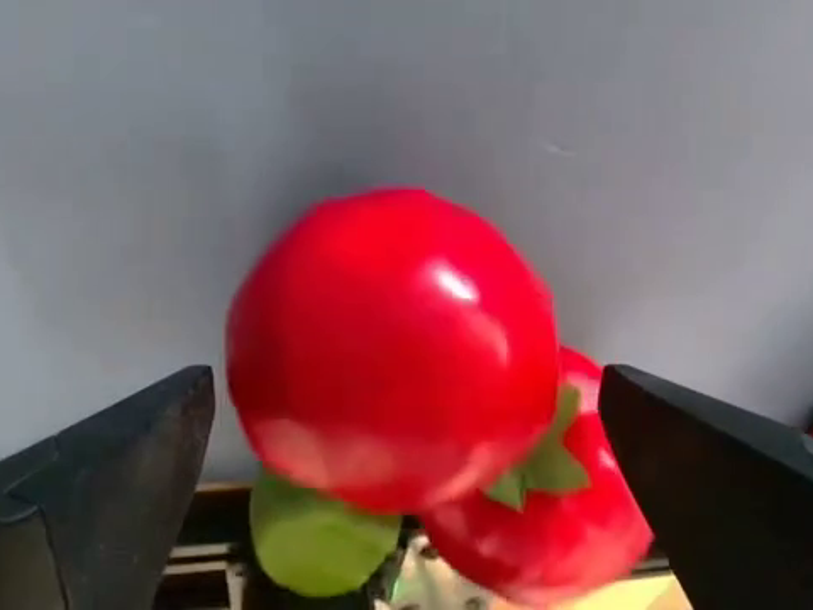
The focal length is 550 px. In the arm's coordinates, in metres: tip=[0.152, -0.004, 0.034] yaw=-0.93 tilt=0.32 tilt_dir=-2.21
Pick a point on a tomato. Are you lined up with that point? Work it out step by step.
Tomato: pixel (397, 346)
Where the gripper would land: (423, 399)
Offset right in the picture ~ -0.005 m
Offset up in the picture ~ 0.013 m
Picture right, in the arm's axes = (cos(yaw), sin(yaw)) = (cos(-0.93), sin(-0.93)) = (0.598, -0.802)
Picture up, in the arm's axes = (-sin(yaw), cos(yaw)) = (0.802, 0.598)
Move = offset right * picture right + offset up * picture up = -0.005 * (0.598, -0.802) + 0.013 * (0.802, 0.598) = (0.007, 0.012) m
Target = tip + move = (0.152, -0.004) + (0.007, 0.012) = (0.159, 0.008) m
Length of the move = sqrt(0.007**2 + 0.012**2) = 0.014 m
Lined up (within 0.02 m)? 0.014 < 0.02, so yes
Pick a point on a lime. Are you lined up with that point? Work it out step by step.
Lime: pixel (312, 541)
Where the gripper would land: (423, 399)
Offset right in the picture ~ -0.027 m
Offset up in the picture ~ -0.076 m
Picture right, in the arm's axes = (cos(yaw), sin(yaw)) = (cos(-0.93), sin(-0.93)) = (0.598, -0.802)
Picture up, in the arm's axes = (-sin(yaw), cos(yaw)) = (0.802, 0.598)
Move = offset right * picture right + offset up * picture up = -0.027 * (0.598, -0.802) + (-0.076) * (0.802, 0.598) = (-0.077, -0.024) m
Target = tip + move = (0.152, -0.004) + (-0.077, -0.024) = (0.075, -0.028) m
Length of the move = sqrt((-0.077)**2 + (-0.024)**2) = 0.081 m
Lined up (within 0.02 m)? 0.081 >= 0.02, so no
